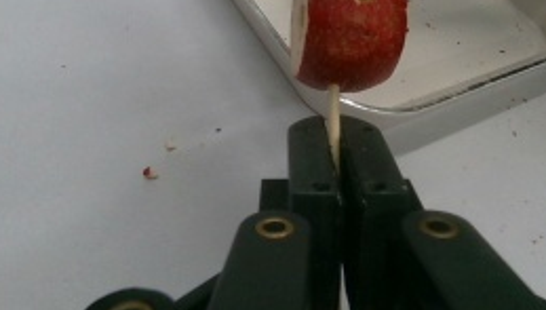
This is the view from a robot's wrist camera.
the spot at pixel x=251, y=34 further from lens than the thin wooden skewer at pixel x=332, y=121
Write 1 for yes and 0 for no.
1
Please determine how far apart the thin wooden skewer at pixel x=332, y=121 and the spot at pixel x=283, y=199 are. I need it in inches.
Estimated: 0.8 in.
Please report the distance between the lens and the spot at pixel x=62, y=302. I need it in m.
It's about 0.109 m away.
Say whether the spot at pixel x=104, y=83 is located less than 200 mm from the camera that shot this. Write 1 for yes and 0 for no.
1
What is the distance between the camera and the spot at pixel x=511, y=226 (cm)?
About 14.6 cm.
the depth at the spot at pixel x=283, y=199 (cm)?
The depth is 8.5 cm.
